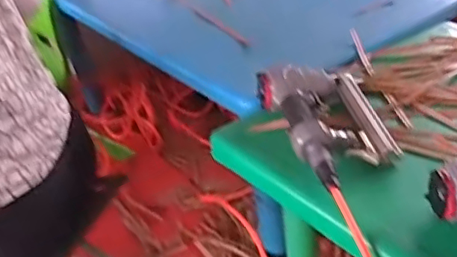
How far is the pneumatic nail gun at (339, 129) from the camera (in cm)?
81.8
